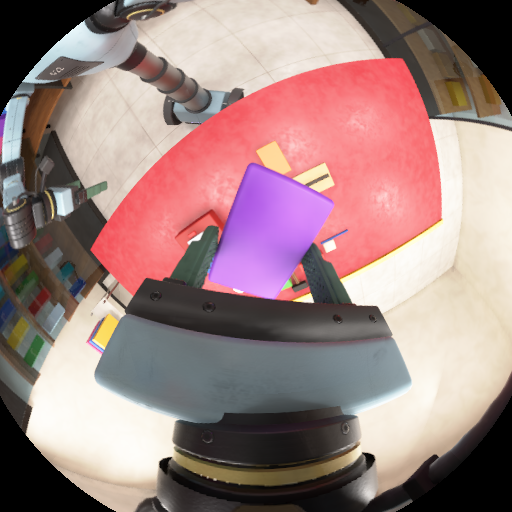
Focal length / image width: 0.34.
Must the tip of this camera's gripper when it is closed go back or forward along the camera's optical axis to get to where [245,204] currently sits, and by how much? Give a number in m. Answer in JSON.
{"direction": "back", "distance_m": 0.034}

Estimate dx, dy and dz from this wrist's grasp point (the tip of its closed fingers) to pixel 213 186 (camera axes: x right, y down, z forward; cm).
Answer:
(-18.6, -28.4, 54.0)

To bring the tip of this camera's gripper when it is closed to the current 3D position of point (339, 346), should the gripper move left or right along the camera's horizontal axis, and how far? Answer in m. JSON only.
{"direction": "right", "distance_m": 0.024}

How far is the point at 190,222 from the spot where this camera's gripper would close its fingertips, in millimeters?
720

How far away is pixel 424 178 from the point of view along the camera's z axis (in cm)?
59.3

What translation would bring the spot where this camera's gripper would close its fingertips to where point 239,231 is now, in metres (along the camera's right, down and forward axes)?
(-0.017, -0.007, -0.022)

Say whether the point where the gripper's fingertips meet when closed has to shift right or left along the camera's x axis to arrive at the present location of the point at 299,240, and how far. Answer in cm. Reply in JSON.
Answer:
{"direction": "right", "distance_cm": 2.9}

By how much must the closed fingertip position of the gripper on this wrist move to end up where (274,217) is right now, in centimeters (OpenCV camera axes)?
(0.8, -1.7, -2.8)

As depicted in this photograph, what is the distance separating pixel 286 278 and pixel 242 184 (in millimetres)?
89

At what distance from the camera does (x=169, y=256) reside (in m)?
0.89

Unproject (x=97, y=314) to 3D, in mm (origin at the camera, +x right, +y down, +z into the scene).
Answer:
(-1718, 634, 1280)

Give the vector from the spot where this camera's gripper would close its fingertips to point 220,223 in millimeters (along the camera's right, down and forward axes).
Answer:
(-160, -131, 598)

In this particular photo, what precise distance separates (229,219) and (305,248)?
0.06 metres

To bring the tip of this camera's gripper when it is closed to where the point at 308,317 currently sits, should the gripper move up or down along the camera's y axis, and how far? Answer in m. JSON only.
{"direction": "down", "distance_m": 0.034}

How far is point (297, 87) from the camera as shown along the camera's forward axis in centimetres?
45.1

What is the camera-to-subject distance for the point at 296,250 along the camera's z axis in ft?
0.46

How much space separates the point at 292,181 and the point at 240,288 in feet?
0.34

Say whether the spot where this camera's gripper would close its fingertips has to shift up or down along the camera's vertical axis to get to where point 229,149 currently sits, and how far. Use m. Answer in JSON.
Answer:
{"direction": "up", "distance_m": 0.414}

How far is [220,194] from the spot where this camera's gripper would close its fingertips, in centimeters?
63.5

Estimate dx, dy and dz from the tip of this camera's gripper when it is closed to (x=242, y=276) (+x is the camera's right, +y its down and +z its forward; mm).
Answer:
(-17, 29, 1)
